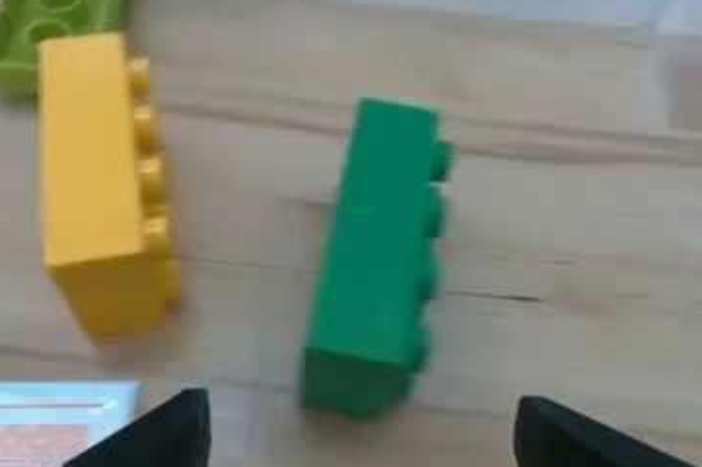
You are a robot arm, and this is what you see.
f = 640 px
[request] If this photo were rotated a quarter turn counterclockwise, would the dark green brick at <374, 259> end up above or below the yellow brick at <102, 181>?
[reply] Above.
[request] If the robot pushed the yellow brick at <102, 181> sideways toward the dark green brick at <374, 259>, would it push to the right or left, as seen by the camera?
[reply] Right.
